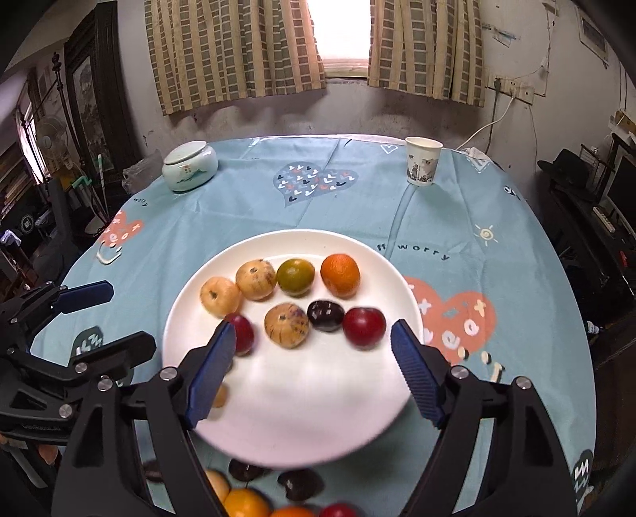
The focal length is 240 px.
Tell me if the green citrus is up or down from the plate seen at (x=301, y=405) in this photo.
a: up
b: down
a: up
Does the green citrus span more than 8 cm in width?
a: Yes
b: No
b: No
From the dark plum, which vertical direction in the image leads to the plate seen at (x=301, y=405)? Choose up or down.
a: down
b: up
a: down
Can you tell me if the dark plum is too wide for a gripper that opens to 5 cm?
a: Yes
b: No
b: No
